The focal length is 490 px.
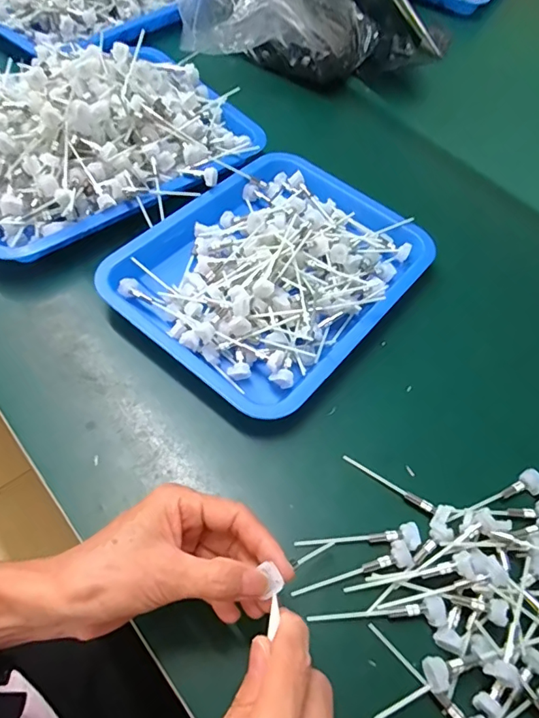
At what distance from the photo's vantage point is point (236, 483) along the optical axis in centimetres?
37.5

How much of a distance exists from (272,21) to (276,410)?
53.9 centimetres

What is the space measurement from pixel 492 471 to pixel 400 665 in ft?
0.540

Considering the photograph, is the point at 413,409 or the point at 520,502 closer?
the point at 520,502

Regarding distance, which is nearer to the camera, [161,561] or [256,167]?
[161,561]

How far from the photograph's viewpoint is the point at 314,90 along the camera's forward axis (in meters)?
0.708

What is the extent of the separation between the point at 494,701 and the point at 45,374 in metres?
0.398

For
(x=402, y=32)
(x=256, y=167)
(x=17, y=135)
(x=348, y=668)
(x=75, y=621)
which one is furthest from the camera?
(x=402, y=32)

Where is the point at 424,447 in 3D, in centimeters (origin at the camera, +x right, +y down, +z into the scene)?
(13.0, 7.4, 40.7)

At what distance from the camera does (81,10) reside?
67.9cm

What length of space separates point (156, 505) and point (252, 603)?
0.259 ft

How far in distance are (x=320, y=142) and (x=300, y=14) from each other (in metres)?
0.159

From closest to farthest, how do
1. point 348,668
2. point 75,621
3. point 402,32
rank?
point 75,621 → point 348,668 → point 402,32

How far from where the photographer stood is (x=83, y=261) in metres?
0.488

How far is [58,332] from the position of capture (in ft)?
1.412

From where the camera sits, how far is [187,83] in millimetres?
587

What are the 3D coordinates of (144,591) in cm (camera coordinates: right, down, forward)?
(-6.2, 11.6, 24.1)

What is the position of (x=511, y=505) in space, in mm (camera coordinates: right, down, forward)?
(189, 115, 381)

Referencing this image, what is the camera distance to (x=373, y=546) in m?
0.355

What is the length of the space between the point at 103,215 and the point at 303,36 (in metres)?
0.382

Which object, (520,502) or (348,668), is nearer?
(348,668)

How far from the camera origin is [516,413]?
44.0 centimetres

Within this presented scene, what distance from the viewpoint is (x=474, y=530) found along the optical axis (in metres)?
0.353
